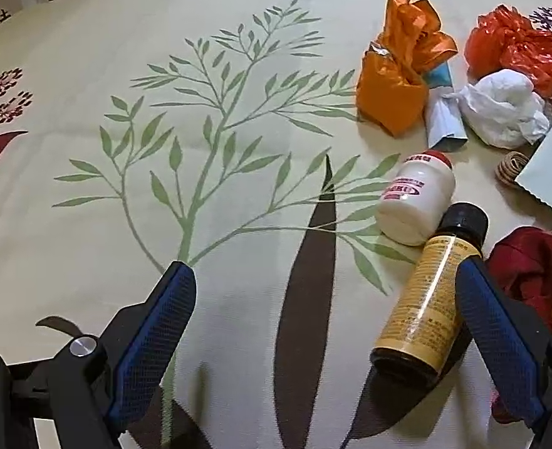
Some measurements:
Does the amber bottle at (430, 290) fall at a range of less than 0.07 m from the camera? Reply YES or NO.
NO
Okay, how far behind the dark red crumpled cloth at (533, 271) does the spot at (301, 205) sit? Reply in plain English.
Roughly 0.06 m farther from the camera.
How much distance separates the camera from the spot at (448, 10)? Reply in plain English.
The camera is 0.28 m from the spot at (448, 10).
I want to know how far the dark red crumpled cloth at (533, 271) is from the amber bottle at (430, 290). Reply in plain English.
Straight line: 0.04 m.
